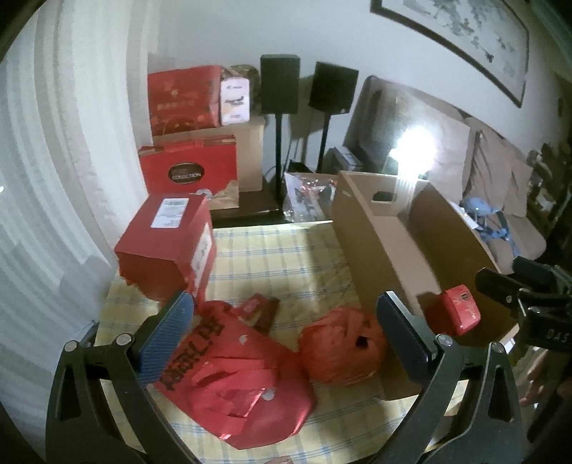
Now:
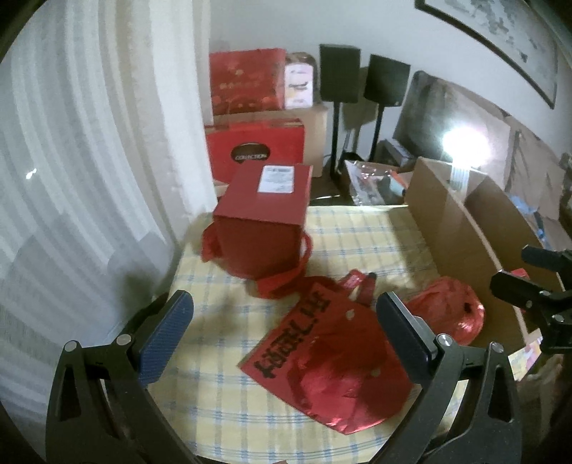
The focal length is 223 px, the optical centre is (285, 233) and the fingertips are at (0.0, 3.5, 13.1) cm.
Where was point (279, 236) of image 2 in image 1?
[164, 269]
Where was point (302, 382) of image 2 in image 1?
[195, 398]
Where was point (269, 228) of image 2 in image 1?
[154, 263]
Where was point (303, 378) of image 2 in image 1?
[196, 394]
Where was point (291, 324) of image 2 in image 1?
[189, 345]
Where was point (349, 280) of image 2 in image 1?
[250, 304]
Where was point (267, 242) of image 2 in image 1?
[158, 274]
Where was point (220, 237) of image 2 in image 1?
[125, 268]
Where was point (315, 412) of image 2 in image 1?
[206, 426]
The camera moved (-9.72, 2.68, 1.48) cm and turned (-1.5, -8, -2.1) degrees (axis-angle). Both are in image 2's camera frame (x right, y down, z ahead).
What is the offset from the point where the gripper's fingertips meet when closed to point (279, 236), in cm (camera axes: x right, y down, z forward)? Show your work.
Same point in image 1: (164, 269)
Lens distortion: too large to triangulate
Estimated depth ≈ 22.0 cm
Right of the camera = (x - centre x) · depth / focal length = (279 - 285) · 22.0 / 223 = -0.6 cm
Down from the camera = (y - centre y) · depth / focal length = (236 - 233) · 22.0 / 223 = 0.3 cm
From the fingertips = (right, down, depth) - fingertips = (-0.6, 0.3, 22.0) - (0.0, 3.5, 13.1) = (-0.6, -3.2, 8.9) cm
Is that point where the fingertips would close? no
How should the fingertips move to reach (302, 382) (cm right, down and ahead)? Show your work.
Same point in image 1: (195, 398)
Lens distortion: too large to triangulate
Estimated depth ≈ 17.9 cm
Right of the camera ≈ 1.7 cm
Down from the camera ≈ 14.4 cm
From the fingertips = (right, down, depth) - fingertips = (1.7, 14.4, 17.9) - (0.0, 3.5, 13.1) = (1.7, 10.9, 4.8) cm
Is that point where the fingertips would close? no
